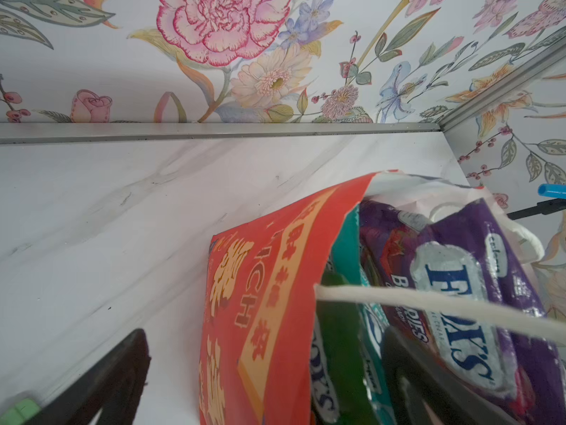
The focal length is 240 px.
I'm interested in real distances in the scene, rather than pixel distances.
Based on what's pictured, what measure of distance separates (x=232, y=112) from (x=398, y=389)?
426 millimetres

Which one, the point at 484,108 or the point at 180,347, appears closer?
the point at 180,347

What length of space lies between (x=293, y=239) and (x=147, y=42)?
1.000ft

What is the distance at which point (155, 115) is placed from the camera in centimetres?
36.6

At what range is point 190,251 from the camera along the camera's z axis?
12.60 inches

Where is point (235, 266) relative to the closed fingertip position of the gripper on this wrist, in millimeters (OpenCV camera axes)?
(-25, -14, 68)

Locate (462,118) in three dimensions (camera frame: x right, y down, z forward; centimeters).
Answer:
(53.8, -26.4, 75.4)

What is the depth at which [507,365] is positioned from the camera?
0.145 meters

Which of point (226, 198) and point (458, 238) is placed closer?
point (458, 238)

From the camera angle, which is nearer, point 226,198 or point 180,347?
point 180,347

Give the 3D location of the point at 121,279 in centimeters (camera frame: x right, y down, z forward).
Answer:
(-19.5, 7.6, 27.4)

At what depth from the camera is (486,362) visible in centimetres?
15.1

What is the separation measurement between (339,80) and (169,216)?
387mm

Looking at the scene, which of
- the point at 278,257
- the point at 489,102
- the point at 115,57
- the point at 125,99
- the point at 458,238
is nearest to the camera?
the point at 278,257

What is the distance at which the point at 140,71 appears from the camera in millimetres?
296

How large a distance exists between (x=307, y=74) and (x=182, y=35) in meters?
0.215

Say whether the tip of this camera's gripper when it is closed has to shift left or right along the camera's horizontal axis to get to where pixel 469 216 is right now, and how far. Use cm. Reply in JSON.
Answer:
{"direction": "right", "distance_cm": 10.7}

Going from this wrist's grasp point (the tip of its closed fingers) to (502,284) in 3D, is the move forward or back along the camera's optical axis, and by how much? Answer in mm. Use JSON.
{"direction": "forward", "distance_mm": 40}

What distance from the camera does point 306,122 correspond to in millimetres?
530

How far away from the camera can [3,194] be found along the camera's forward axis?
0.812 feet

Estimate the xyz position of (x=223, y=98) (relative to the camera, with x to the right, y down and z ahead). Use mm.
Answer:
(-100, -177, 388)

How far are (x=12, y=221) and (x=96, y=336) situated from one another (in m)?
0.153

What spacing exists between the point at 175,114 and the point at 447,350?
1.399 ft

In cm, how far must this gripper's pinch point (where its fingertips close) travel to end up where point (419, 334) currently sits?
13.1

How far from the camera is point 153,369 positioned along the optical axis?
263 millimetres

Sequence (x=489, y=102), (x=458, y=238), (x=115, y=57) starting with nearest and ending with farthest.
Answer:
(x=458, y=238) < (x=115, y=57) < (x=489, y=102)

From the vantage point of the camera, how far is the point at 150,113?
1.176 feet
